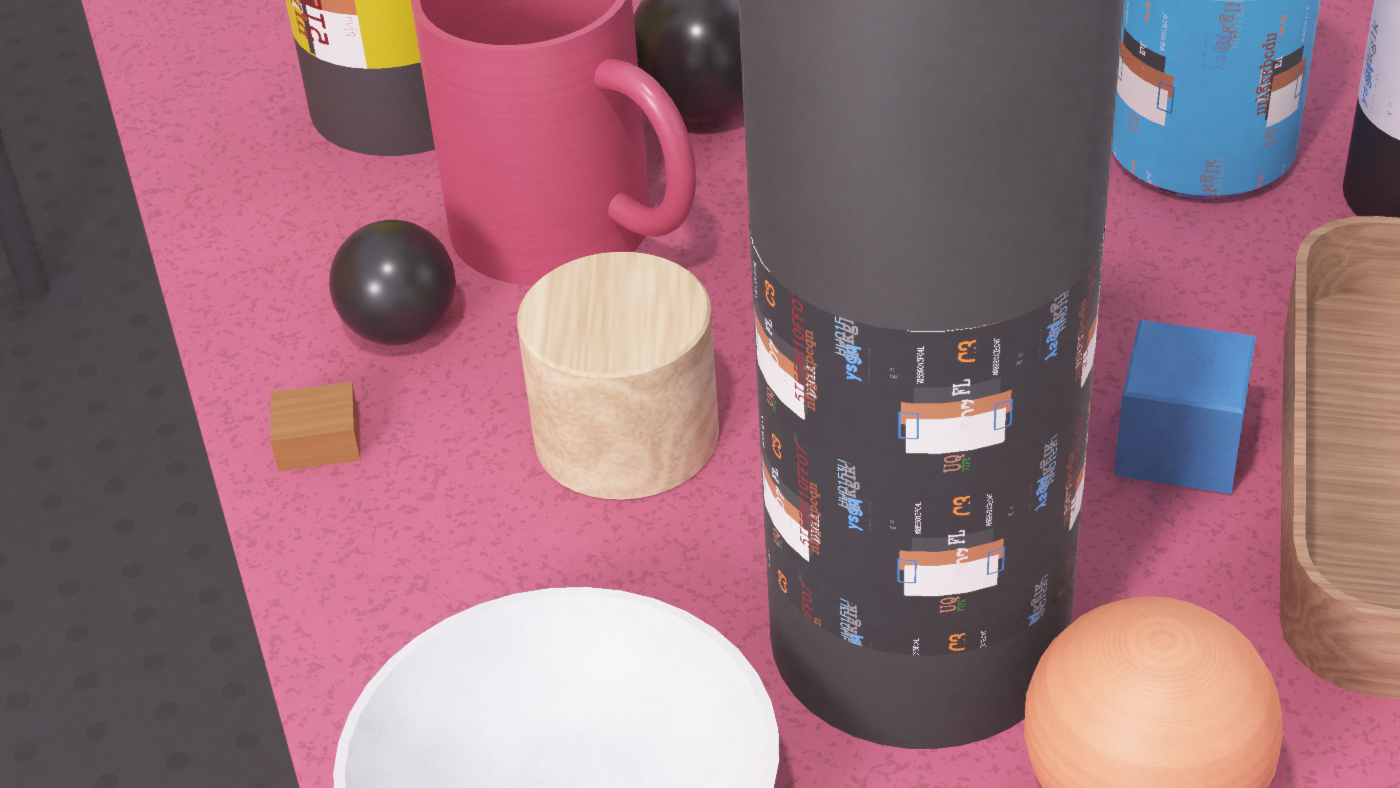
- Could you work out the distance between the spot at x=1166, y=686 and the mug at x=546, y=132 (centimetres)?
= 29.9
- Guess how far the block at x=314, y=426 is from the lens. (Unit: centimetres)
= 72.1
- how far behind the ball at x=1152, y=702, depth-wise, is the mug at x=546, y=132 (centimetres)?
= 18.9
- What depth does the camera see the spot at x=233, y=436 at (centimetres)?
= 74.0
